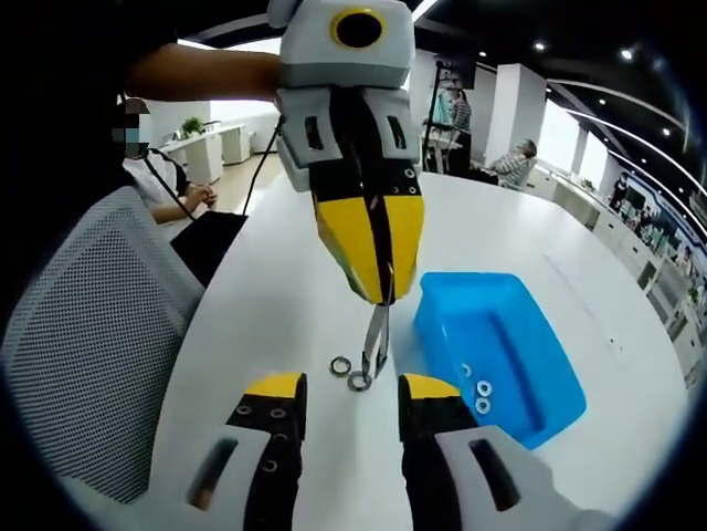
Which is closest to the camera between the surface at column 329, row 453 and the surface at column 270, row 176?
Options: the surface at column 270, row 176 | the surface at column 329, row 453
the surface at column 329, row 453
is the camera less than 0.9 ft away from the surface at column 461, row 289
Options: Yes | No
Yes
For the surface at column 419, row 100 and the surface at column 393, row 252, how much farther from the camera is the first?
Options: 40 ft | 25 ft | 10 ft | 16 ft
10 ft
